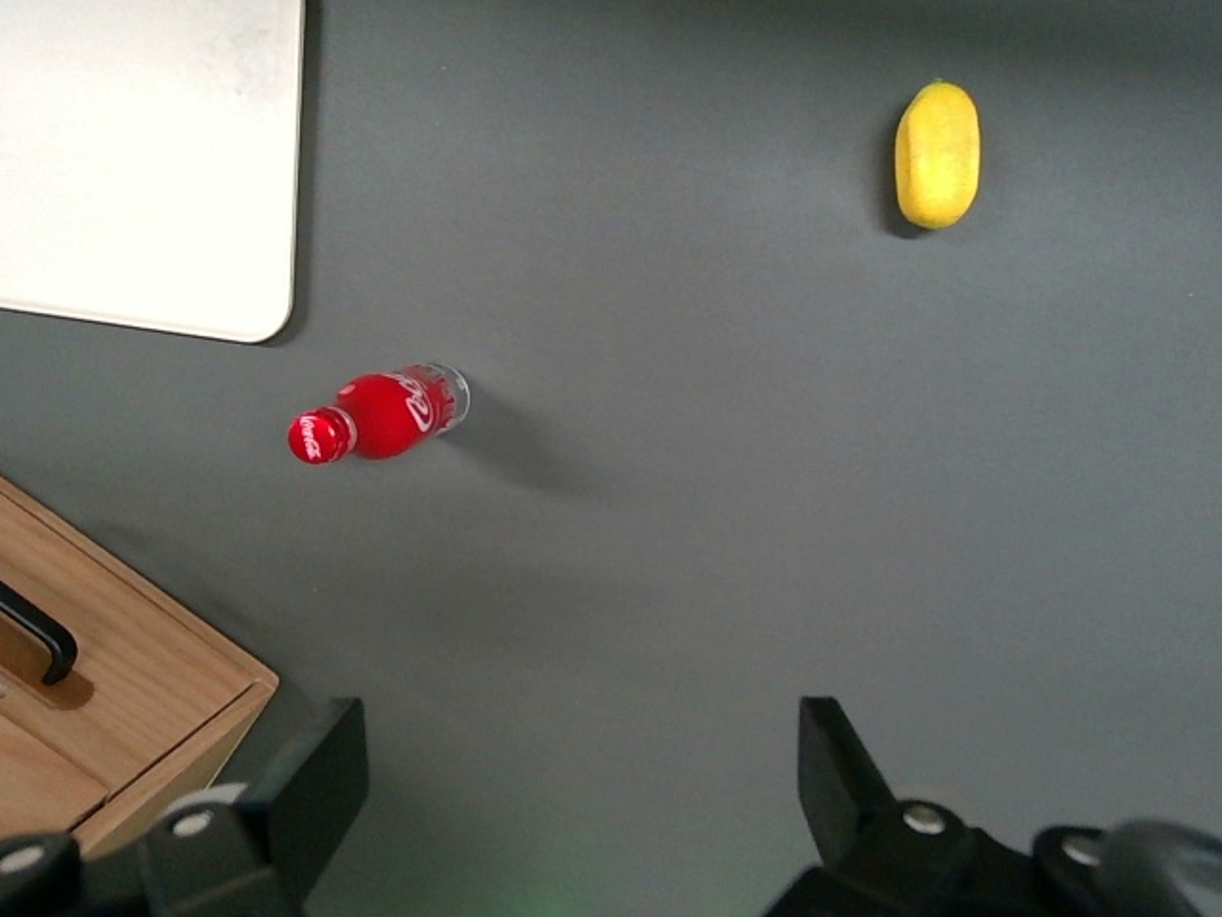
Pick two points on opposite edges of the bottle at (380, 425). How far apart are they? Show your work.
Real span ≈ 5.0 cm
Edges: (370, 374), (387, 456)
Apparent span = √((387 - 370)² + (456 - 374)²) = 84 px
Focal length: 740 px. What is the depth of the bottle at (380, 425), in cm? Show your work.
Distance from the camera = focal length × real span / apparent span = 740 × 5.0 / 84 = 44.0 cm
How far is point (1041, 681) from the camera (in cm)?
55.0
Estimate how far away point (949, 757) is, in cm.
56.7
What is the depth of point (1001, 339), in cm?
50.3
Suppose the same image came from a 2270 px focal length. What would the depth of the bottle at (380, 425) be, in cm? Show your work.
Distance from the camera = focal length × real span / apparent span = 2270 × 5.0 / 84 = 135.1 cm
